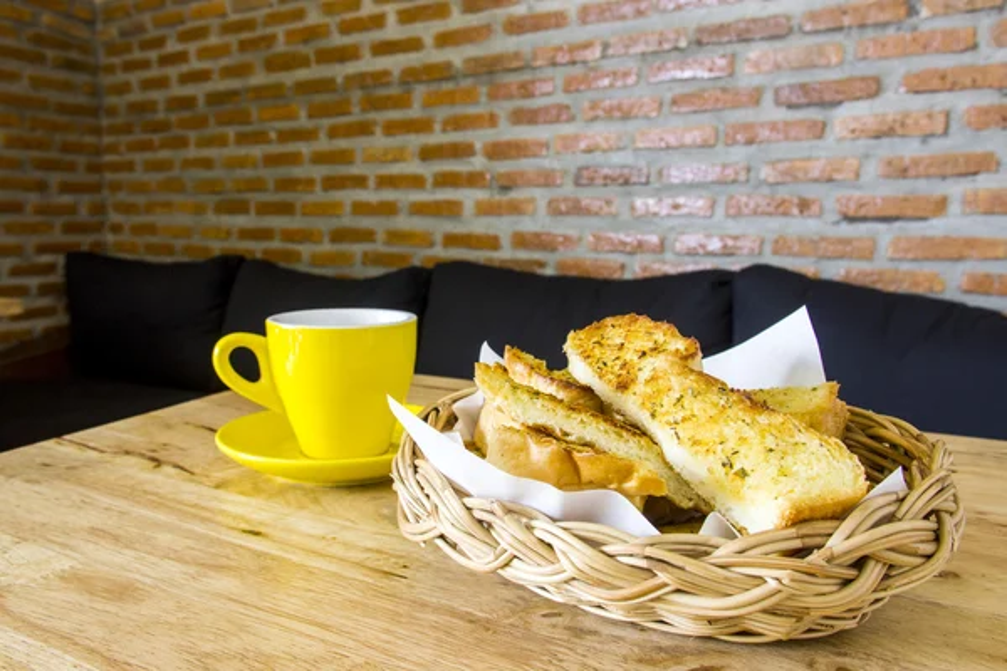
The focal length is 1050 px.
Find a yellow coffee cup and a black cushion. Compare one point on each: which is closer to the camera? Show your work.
Yellow coffee cup: pixel (329, 376), depth ≈ 64.0 cm
Black cushion: pixel (558, 311), depth ≈ 140.1 cm
Comparison: 64.0 < 140.1
Answer: yellow coffee cup
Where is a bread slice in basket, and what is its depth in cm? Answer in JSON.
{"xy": [715, 426], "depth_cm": 51.4}
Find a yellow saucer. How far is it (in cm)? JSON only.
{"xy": [287, 458], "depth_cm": 65.1}
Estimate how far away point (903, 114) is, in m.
1.310
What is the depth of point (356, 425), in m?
0.659
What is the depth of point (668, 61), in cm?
146.9
